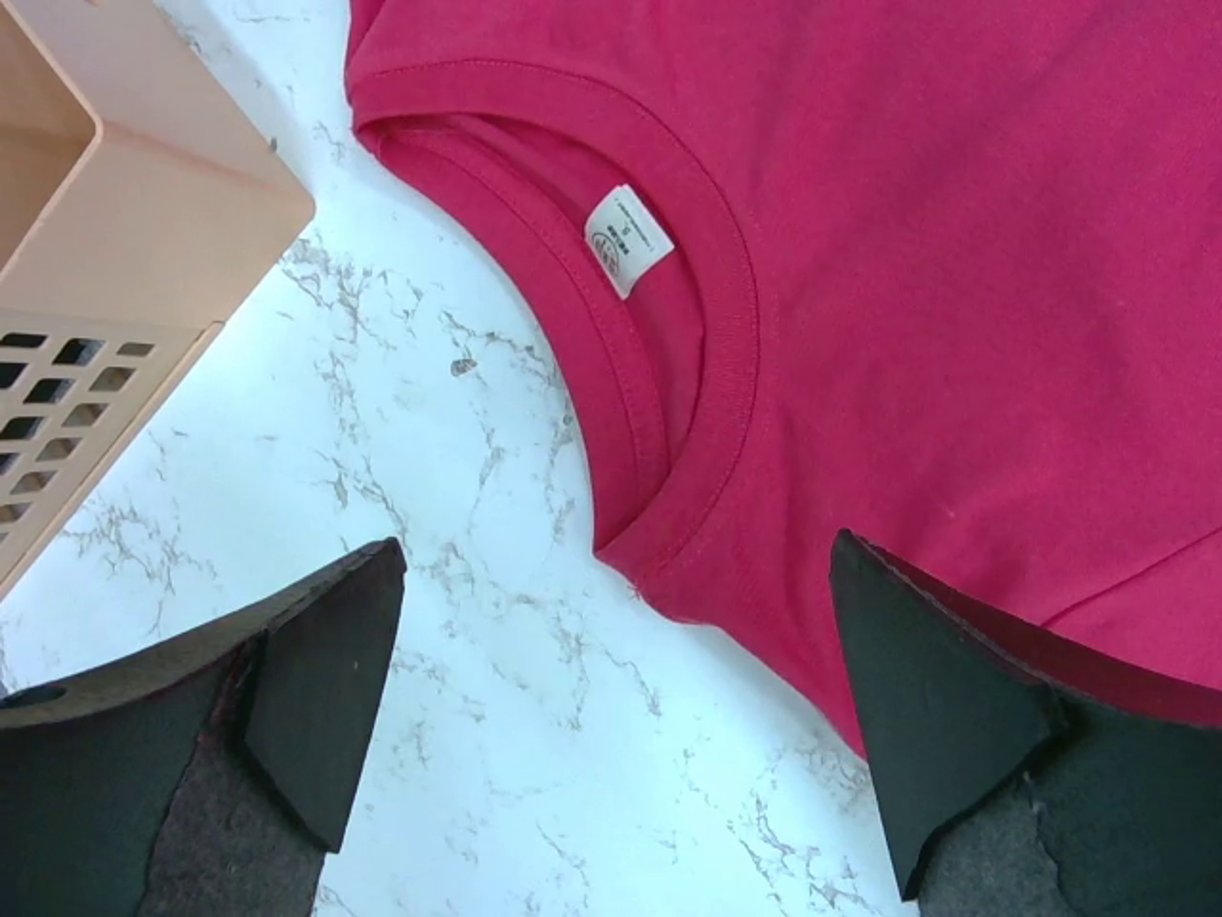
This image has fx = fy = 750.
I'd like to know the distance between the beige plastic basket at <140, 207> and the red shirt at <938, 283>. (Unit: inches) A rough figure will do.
10 in
